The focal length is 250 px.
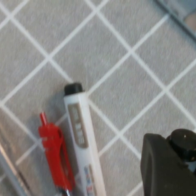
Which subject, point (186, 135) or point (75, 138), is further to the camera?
point (75, 138)

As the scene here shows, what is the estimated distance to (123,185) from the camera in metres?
0.189

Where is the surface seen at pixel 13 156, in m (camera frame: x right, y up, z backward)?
(-0.062, -0.043, -0.178)

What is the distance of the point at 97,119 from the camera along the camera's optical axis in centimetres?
18.5

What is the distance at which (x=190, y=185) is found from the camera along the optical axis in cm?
7.6

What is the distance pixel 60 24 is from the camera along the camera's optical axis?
0.180m

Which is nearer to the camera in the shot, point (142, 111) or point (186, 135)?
point (186, 135)

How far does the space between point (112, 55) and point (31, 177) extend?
0.109 metres

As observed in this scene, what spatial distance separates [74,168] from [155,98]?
8.1 centimetres

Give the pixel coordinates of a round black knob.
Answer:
[185,141]

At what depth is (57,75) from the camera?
0.594 feet

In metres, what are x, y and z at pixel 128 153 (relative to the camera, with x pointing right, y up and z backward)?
(0.023, -0.042, -0.189)

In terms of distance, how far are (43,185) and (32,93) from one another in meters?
0.069

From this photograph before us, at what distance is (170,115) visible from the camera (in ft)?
0.628

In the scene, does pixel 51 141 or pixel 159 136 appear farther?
pixel 51 141

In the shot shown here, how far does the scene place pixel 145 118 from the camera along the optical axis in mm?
189

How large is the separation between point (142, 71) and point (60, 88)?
0.063 m

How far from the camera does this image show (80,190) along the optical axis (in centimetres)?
18.6
